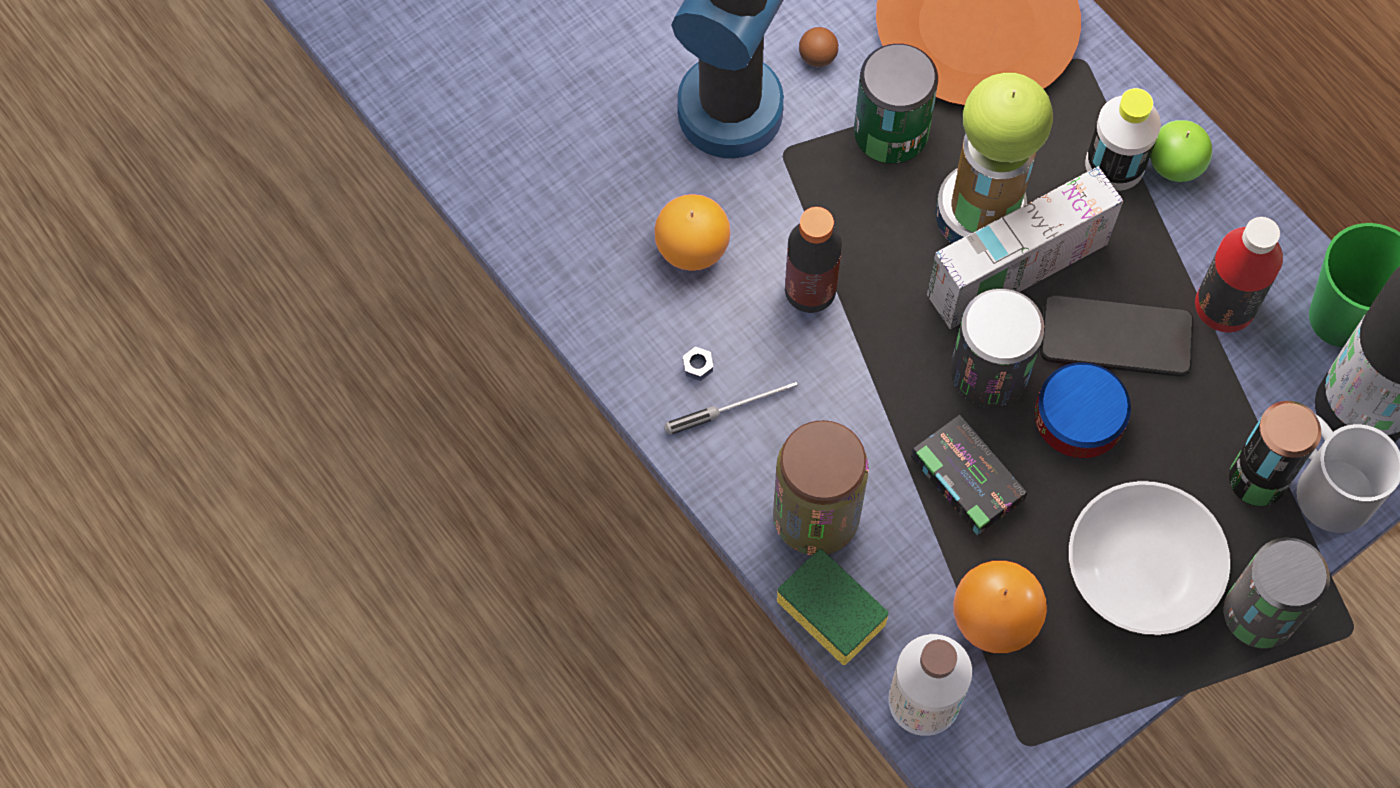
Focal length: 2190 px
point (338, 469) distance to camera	273 centimetres
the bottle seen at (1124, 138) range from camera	206 centimetres
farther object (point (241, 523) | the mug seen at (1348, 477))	point (241, 523)
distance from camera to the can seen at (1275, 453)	190 centimetres
